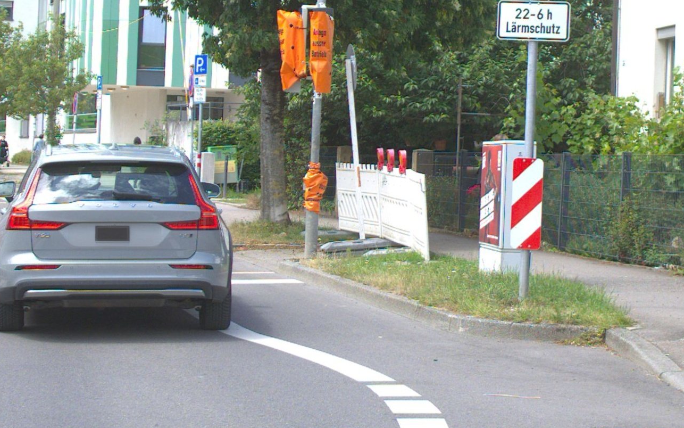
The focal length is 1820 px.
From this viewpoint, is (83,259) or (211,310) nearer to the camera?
(83,259)

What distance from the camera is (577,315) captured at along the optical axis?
14.1m

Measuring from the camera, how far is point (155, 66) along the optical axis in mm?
74349

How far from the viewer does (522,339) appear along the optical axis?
14.1 meters

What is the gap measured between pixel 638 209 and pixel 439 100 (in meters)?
12.7

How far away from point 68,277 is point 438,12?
13.4 metres

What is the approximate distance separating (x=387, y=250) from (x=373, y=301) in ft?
19.3

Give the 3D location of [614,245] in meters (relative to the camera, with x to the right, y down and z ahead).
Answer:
(3.50, 0.40, 23.53)

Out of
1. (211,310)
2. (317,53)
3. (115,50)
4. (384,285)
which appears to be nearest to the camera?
(211,310)

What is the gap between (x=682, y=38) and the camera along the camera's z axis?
3002 cm

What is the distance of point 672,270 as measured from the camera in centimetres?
2040

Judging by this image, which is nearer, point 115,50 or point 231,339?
point 231,339

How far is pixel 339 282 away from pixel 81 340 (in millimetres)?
5357

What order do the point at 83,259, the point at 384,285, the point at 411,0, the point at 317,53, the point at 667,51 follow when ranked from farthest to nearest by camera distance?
the point at 667,51 → the point at 411,0 → the point at 317,53 → the point at 384,285 → the point at 83,259

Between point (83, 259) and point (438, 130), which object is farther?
point (438, 130)

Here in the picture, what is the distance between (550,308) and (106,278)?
3.74m

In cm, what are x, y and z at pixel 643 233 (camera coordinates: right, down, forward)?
(350, 22, 2120)

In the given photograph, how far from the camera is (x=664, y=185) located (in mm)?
22312

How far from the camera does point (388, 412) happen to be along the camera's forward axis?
1019 cm

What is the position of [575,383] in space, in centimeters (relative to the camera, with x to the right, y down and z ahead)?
(149, 107, 1172)

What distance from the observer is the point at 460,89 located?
36.2 meters

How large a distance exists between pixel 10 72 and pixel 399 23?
5267 cm

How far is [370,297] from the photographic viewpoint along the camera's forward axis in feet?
57.7
